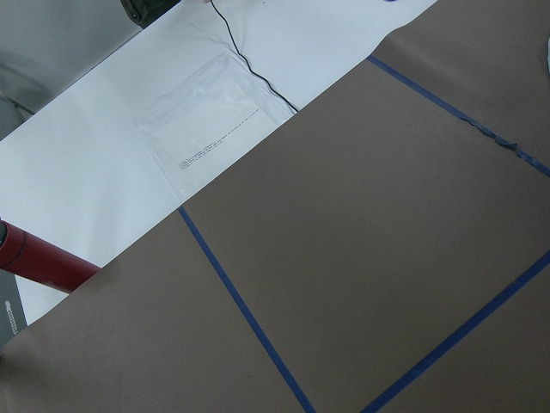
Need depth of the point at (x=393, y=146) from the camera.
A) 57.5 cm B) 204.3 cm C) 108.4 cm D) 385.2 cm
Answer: A
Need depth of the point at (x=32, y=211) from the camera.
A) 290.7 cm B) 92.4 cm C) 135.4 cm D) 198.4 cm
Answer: B
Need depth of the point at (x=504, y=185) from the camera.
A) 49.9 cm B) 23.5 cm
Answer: A
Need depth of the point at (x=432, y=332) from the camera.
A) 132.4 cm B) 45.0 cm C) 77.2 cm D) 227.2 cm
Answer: B
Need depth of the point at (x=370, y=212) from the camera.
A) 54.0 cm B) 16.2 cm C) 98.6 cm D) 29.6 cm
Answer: A
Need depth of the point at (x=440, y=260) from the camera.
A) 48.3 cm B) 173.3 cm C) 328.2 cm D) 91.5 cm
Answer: A
